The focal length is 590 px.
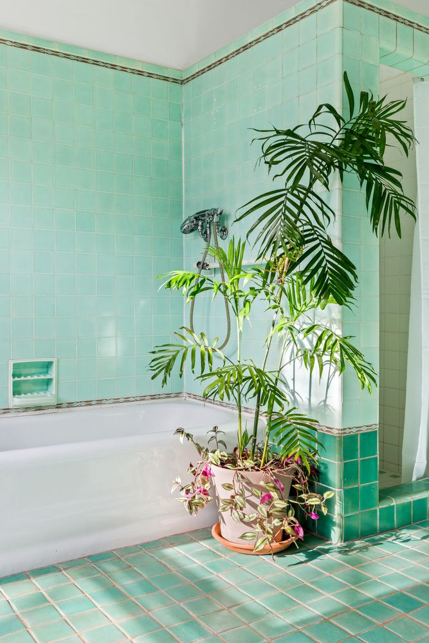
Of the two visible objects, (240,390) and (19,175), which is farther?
(19,175)

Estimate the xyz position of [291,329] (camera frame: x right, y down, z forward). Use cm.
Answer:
(31, 3, 241)

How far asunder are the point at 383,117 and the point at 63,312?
185 centimetres

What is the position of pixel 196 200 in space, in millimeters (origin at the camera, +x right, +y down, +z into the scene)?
(-105, -710, 3465)

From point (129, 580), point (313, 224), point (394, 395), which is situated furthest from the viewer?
point (394, 395)

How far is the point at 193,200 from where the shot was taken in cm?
349

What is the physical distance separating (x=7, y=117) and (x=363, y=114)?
5.78 feet

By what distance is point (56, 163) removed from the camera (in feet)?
10.3

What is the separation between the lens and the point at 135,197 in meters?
3.40

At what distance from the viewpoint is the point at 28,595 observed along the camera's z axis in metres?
2.03

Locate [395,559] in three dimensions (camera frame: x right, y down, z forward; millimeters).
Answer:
(713, 937, 2326)

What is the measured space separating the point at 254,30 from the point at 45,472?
7.58 ft

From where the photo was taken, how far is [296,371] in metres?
2.69

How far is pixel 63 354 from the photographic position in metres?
3.17

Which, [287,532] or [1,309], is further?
[1,309]

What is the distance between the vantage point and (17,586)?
6.90ft

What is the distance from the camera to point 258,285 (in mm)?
2713

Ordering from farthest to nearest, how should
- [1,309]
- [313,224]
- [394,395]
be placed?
[394,395] → [1,309] → [313,224]

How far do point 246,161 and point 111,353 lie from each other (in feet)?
4.20

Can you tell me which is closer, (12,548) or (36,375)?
(12,548)

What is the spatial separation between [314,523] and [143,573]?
80 cm

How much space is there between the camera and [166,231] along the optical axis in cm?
353

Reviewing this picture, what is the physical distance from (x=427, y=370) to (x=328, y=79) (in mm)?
1416
